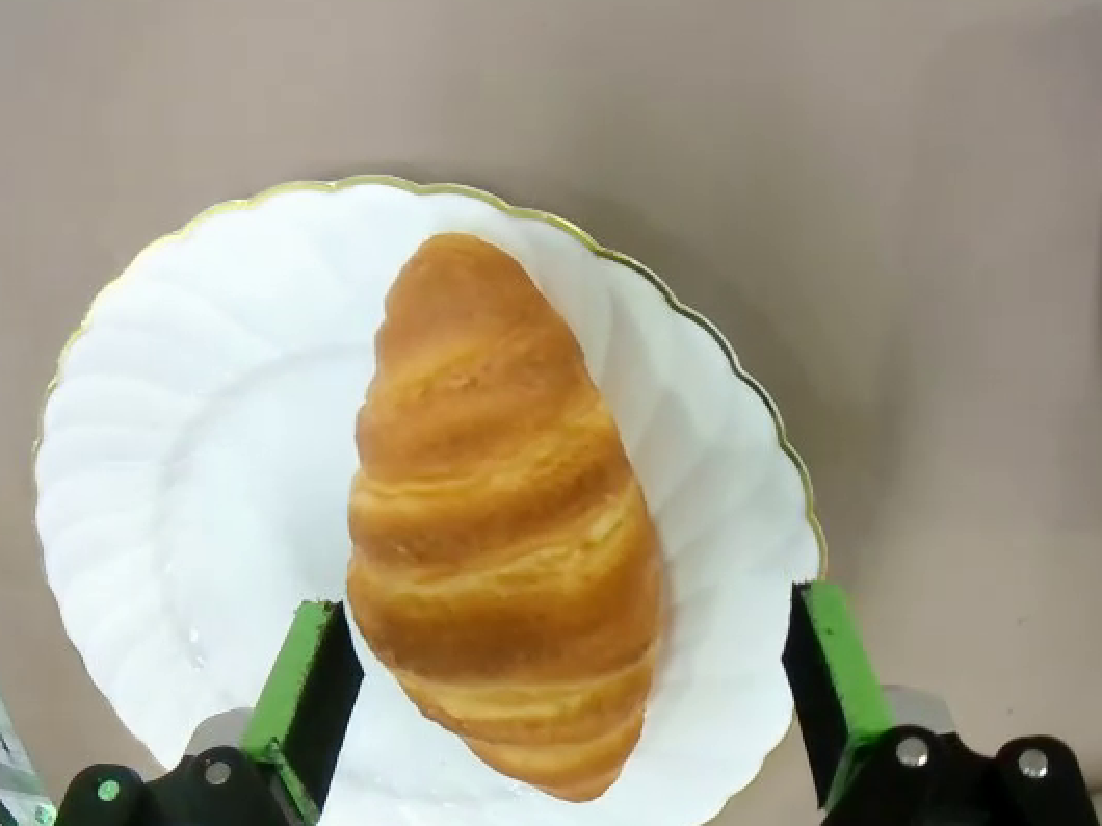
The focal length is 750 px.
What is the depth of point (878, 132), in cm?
14.8
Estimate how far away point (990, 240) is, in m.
0.153
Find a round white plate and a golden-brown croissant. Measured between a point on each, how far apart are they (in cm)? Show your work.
Round white plate: pixel (175, 454), depth ≈ 18.5 cm
Golden-brown croissant: pixel (502, 521), depth ≈ 13.9 cm
Offset in the image plane ≈ 9.2 cm
Depth offset = 18.5 − 13.9 = 4.6 cm
Distance = √(offset in the image plane² + depth offset²) = √(9.2² + 4.6²) = 10.3 cm
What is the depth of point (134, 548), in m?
0.198
